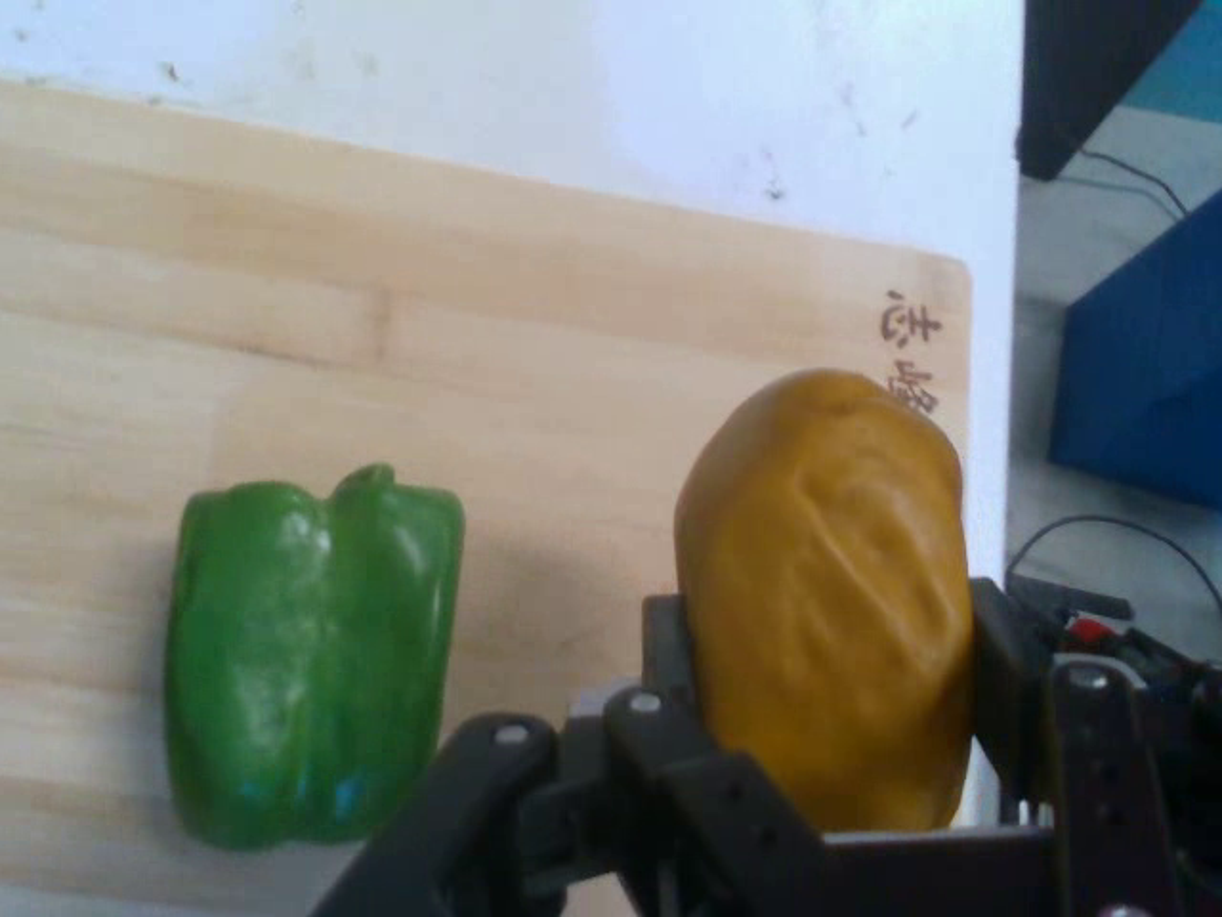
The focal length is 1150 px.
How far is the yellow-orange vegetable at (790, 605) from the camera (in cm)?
16.5
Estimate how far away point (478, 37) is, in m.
0.365
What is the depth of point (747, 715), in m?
0.165
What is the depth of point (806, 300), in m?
0.353
